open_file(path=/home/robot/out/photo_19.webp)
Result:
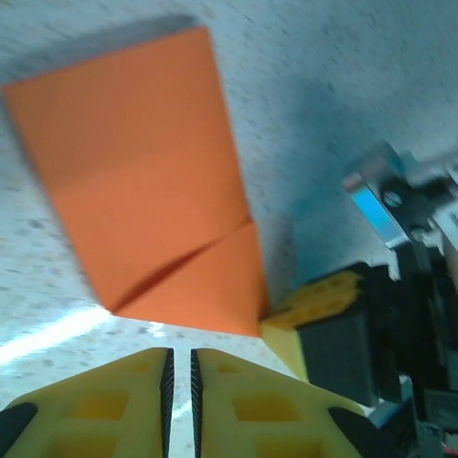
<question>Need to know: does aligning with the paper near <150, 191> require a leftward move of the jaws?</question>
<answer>yes</answer>
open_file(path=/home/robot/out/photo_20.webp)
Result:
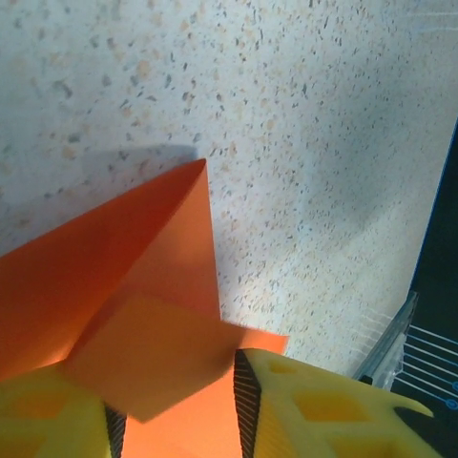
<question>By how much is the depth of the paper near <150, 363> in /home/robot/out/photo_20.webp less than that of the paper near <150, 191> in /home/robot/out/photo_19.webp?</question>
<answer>3.3 inches</answer>
